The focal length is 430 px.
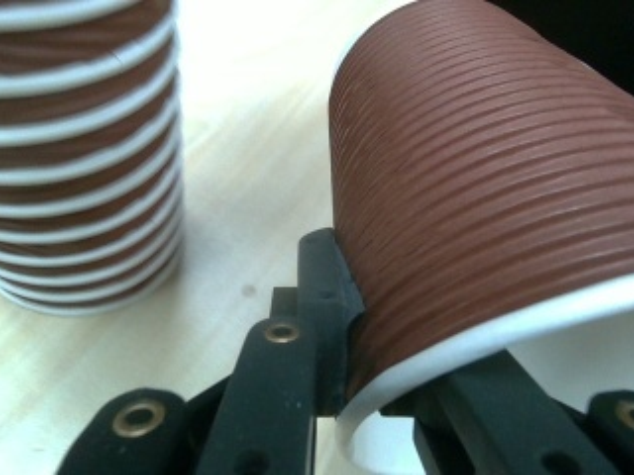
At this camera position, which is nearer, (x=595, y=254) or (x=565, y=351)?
(x=595, y=254)

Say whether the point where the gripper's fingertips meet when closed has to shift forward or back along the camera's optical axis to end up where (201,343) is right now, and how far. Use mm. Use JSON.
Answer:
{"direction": "forward", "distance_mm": 72}

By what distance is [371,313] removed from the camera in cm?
8.1

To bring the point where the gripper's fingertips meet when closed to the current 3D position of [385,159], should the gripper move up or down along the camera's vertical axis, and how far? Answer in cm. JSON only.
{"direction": "up", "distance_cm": 2.4}

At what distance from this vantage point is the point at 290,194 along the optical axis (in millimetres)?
243

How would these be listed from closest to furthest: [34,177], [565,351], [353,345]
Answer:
1. [353,345]
2. [34,177]
3. [565,351]

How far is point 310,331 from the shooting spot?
0.071 m

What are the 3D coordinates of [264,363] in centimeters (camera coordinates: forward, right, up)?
(6.4, -0.8, -1.9)

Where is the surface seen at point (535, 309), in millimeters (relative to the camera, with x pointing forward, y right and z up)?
(62, 31, -10)

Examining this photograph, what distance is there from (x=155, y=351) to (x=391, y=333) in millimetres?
135

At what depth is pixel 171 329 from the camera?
7.31 inches

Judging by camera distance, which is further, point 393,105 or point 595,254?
point 393,105

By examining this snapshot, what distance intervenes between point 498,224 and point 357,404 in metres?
0.040

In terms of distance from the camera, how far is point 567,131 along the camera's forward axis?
7.5 cm

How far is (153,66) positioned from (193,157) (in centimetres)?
13.0

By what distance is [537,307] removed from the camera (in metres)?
0.061

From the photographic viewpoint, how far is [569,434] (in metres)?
0.052

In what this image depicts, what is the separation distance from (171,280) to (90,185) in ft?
0.274

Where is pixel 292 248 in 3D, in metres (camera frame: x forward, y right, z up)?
(0.224, -0.013, -0.006)

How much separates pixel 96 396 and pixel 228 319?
0.060 meters

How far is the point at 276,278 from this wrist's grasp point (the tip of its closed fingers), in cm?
10.2

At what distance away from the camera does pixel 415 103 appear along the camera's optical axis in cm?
9.4

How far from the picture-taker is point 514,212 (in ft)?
0.227

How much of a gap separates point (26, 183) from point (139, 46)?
0.047 meters

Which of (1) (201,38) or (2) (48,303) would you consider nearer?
(2) (48,303)

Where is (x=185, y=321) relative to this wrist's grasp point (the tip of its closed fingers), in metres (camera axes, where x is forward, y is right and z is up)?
(0.075, -0.065, -0.030)

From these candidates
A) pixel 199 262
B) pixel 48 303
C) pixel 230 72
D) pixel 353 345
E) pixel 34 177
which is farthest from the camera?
pixel 230 72
